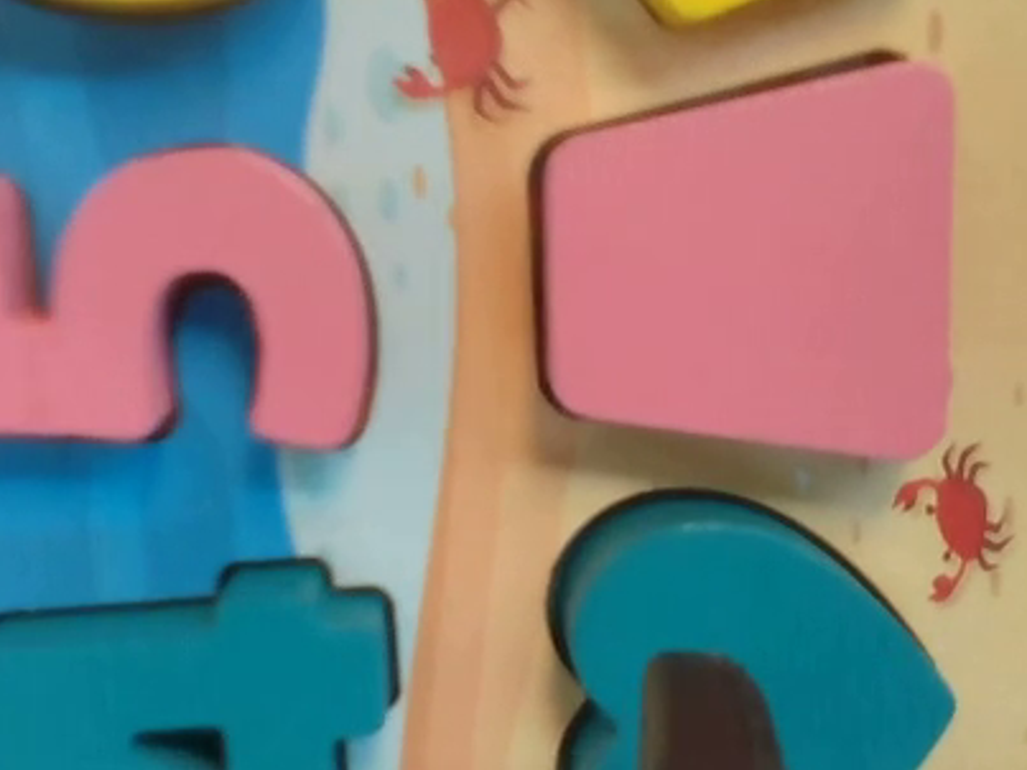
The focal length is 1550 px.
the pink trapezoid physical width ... 3.4 cm
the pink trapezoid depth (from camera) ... 12.7 cm
